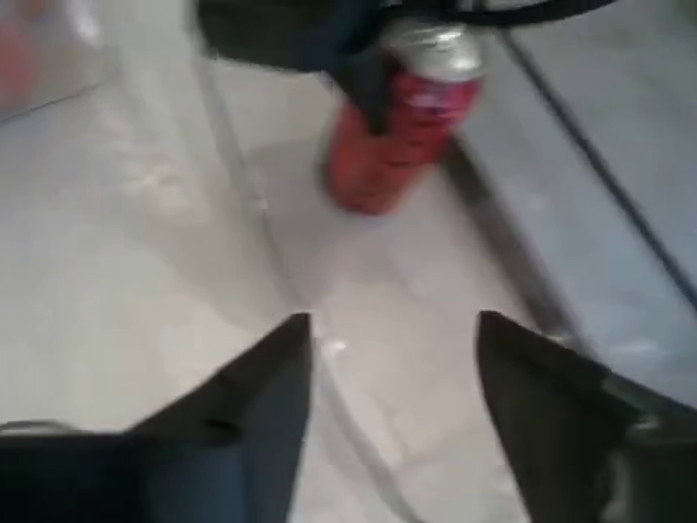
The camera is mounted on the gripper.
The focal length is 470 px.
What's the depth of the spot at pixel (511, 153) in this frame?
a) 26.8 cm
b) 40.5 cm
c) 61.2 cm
b) 40.5 cm
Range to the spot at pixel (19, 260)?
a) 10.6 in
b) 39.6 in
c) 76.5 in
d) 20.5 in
a) 10.6 in
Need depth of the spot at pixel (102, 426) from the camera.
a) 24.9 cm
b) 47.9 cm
a) 24.9 cm
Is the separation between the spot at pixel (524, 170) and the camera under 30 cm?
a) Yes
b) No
b) No
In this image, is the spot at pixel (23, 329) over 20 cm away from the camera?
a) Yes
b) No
a) Yes
